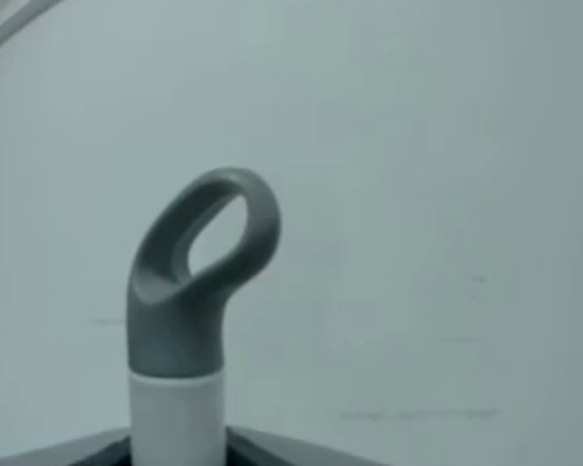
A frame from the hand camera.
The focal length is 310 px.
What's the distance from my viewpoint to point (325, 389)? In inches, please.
Approx. 18.6 inches.
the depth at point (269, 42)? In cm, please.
Approx. 58.5 centimeters.
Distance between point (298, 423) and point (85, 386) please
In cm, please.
Approx. 46.9 centimeters.
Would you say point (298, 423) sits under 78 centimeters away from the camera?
Yes.
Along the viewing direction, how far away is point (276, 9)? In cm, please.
Approx. 59.6 centimeters.
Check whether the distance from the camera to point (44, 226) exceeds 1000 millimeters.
No.
